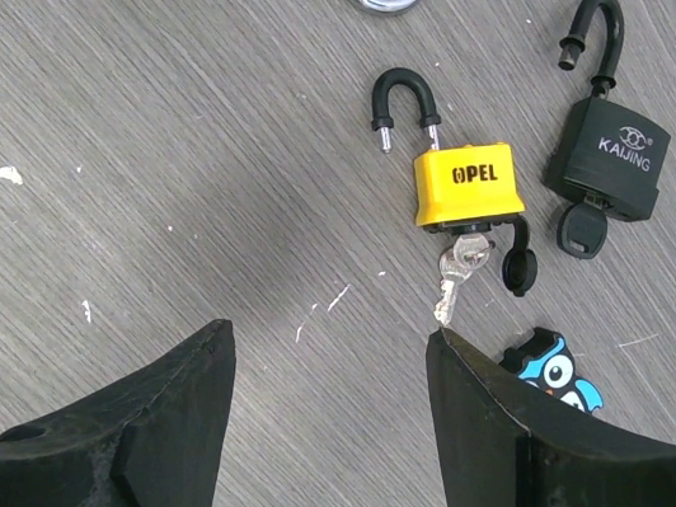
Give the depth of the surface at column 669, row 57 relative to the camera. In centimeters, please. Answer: Approx. 31.5 cm
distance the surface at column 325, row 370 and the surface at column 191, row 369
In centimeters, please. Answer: Approx. 17.0 cm
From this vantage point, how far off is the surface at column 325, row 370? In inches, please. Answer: Approx. 10.7 in
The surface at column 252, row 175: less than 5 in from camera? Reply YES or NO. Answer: NO
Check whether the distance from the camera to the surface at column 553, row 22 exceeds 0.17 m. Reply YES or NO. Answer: YES
